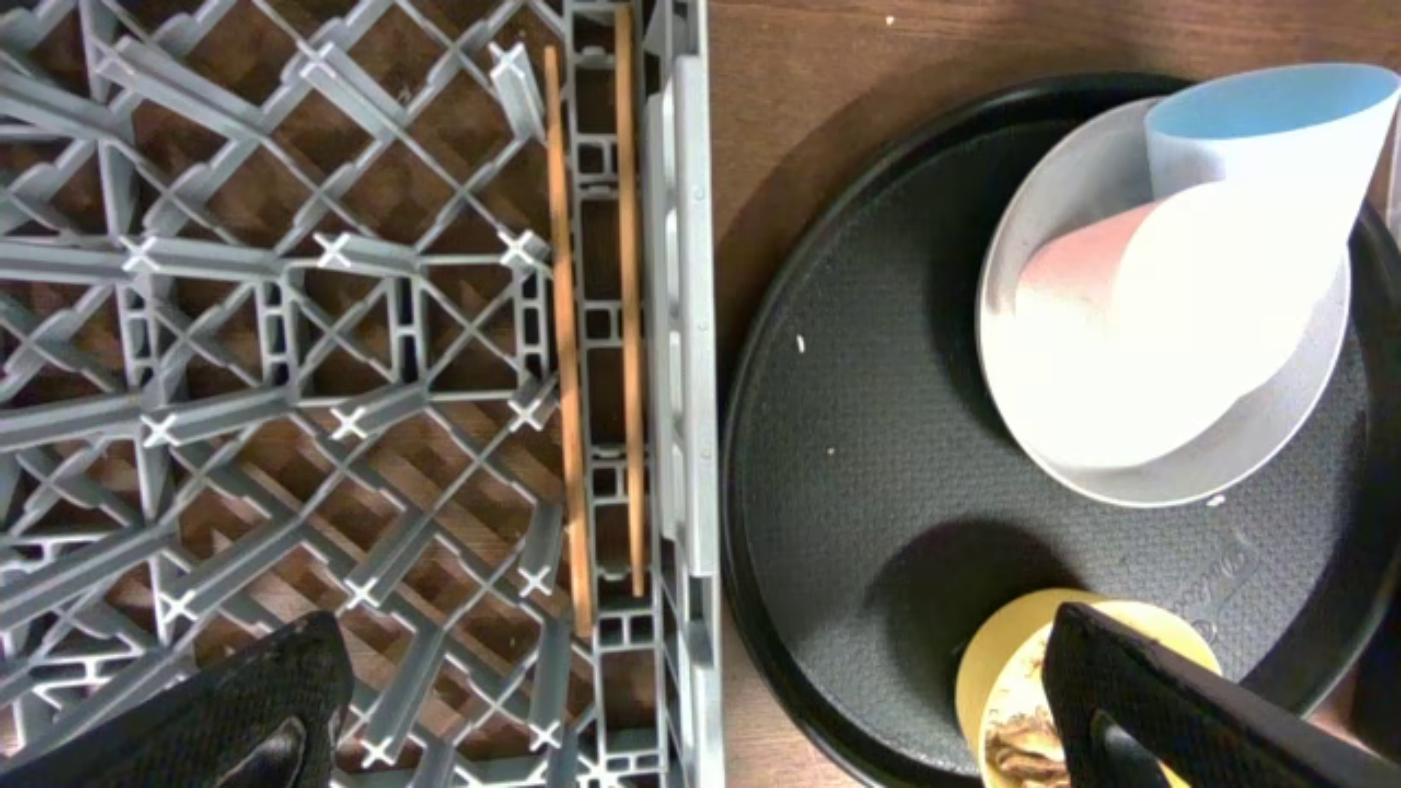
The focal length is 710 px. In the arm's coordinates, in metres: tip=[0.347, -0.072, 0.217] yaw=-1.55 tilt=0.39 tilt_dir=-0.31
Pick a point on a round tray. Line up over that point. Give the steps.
Round tray: pixel (902, 524)
Where the gripper would land: (634, 430)
Offset right in the picture: about 0.129 m
Offset up in the picture: about -0.048 m
Picture right, in the arm's axes = (cos(yaw), sin(yaw)) = (cos(-1.55), sin(-1.55)) = (0.021, -1.000)
Picture up, in the arm's axes = (-sin(yaw), cos(yaw)) = (1.000, 0.021)
Move = offset right * picture right + offset up * picture up = 0.129 * (0.021, -1.000) + (-0.048) * (1.000, 0.021) = (-0.045, -0.130) m
New position = tip + move = (0.347, -0.072) + (-0.045, -0.130) = (0.302, -0.202) m
Length of the move = sqrt((-0.045)^2 + (-0.130)^2) = 0.138 m
Lined up already (within 0.02 m)? 0.138 >= 0.02, so no
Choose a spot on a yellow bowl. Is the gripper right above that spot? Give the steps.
Yellow bowl: pixel (1019, 624)
Where the gripper would land: (634, 430)
Offset right in the picture: about 0.177 m
Offset up in the picture: about -0.091 m
Picture right, in the arm's axes = (cos(yaw), sin(yaw)) = (cos(-1.55), sin(-1.55)) = (0.021, -1.000)
Picture up, in the arm's axes = (-sin(yaw), cos(yaw)) = (1.000, 0.021)
Move = offset right * picture right + offset up * picture up = 0.177 * (0.021, -1.000) + (-0.091) * (1.000, 0.021) = (-0.087, -0.179) m
New position = tip + move = (0.347, -0.072) + (-0.087, -0.179) = (0.260, -0.251) m
Length of the move = sqrt((-0.087)^2 + (-0.179)^2) = 0.199 m
Lined up (within 0.02 m)? 0.199 >= 0.02, so no
